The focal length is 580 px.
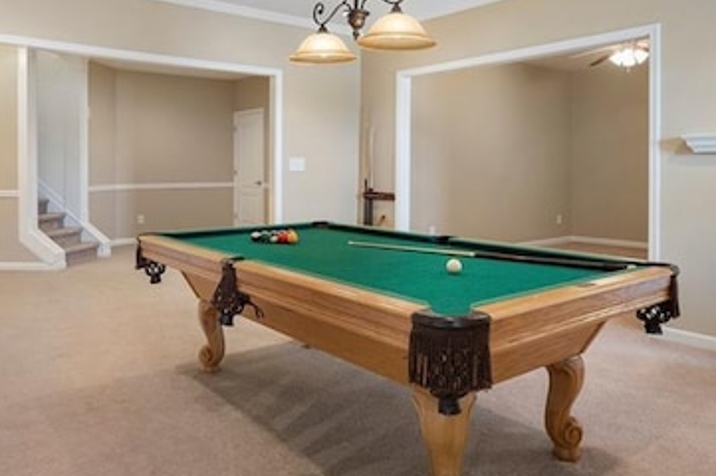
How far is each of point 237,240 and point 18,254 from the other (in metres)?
4.62

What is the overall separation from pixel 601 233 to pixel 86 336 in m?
6.66

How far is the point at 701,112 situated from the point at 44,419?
392 cm

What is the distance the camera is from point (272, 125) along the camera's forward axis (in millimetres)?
5434

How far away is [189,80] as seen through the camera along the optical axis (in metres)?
8.43

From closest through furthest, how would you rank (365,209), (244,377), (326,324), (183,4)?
(326,324) → (244,377) → (183,4) → (365,209)

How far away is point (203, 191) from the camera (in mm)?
8854

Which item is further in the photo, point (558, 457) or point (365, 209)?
point (365, 209)

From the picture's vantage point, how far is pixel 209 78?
854 centimetres

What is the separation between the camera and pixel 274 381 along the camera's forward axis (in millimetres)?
3078

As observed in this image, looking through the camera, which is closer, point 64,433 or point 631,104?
point 64,433

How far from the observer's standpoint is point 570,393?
87.2 inches

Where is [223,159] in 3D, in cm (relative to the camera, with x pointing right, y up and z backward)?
(-210, 125, -896)

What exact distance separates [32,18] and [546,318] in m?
4.15

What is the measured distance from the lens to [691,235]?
11.8 ft

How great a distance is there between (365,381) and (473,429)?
0.70 m

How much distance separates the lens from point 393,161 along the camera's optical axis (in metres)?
5.63

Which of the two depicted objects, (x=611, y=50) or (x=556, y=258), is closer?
(x=556, y=258)

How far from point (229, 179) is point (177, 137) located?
102 cm

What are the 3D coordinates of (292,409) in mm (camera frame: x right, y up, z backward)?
(-297, -770, -2741)

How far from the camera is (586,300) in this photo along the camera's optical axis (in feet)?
5.79

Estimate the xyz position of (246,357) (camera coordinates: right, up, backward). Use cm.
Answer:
(-64, -68, -346)

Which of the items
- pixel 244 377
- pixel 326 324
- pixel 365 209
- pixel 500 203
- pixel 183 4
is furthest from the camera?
pixel 500 203
